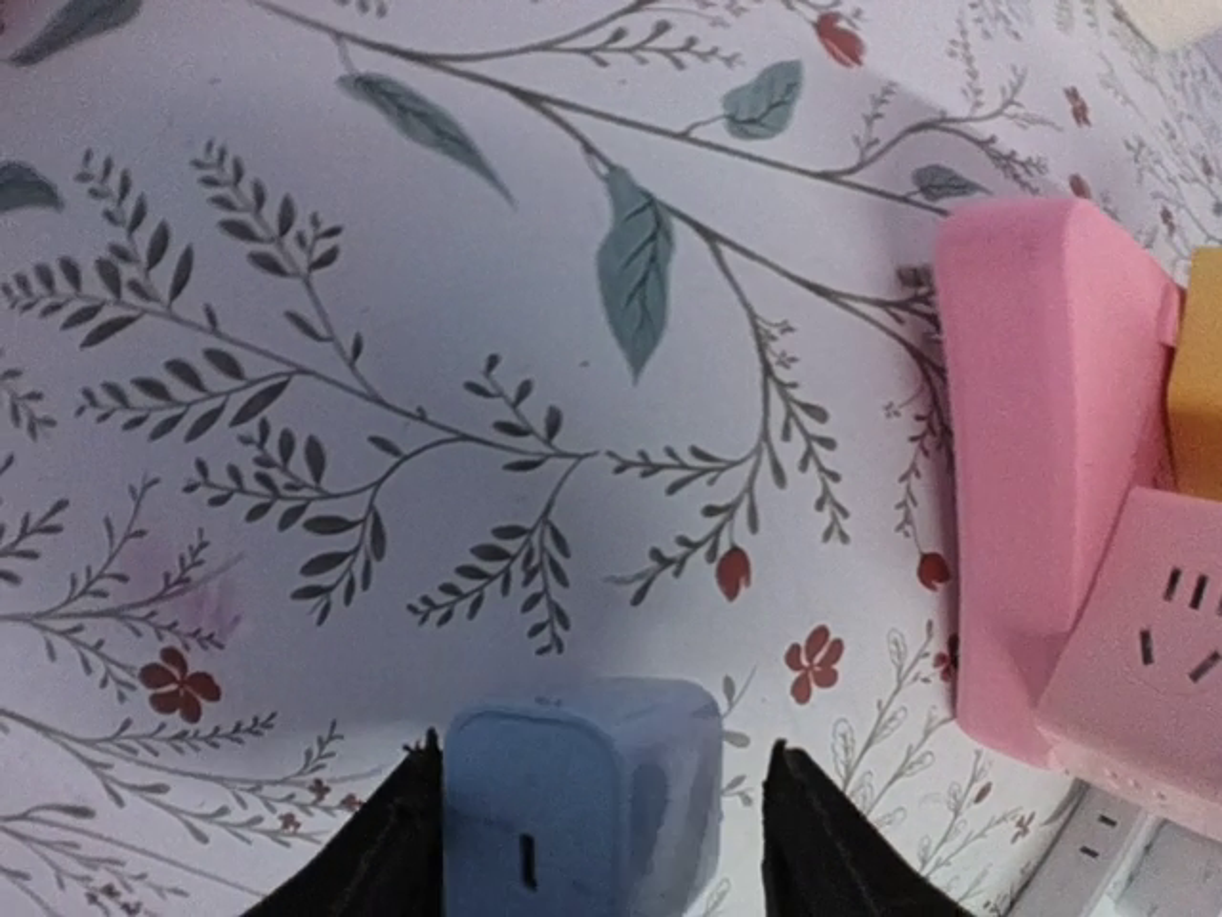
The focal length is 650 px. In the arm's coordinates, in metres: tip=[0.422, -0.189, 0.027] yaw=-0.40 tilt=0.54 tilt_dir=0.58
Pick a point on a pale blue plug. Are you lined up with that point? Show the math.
Pale blue plug: at (575, 812)
Going straight down, the gripper lands at: (608, 779)
Error right in the picture: about -0.009 m
Error up in the picture: about 0.004 m
Picture right, in the arm's axes = (cos(yaw), sin(yaw)) = (cos(-0.40), sin(-0.40)) = (0.921, -0.389)
Picture up, in the arm's axes = (-sin(yaw), cos(yaw)) = (0.389, 0.921)
Move = error right * picture right + error up * picture up = -0.009 * (0.921, -0.389) + 0.004 * (0.389, 0.921) = (-0.007, 0.007) m
Goal = tip + move = (0.422, -0.189) + (-0.007, 0.007) = (0.415, -0.182) m
Length of the move = sqrt((-0.007)^2 + 0.007^2) = 0.010 m
Lined up (within 0.02 m)? 0.010 < 0.02, so yes
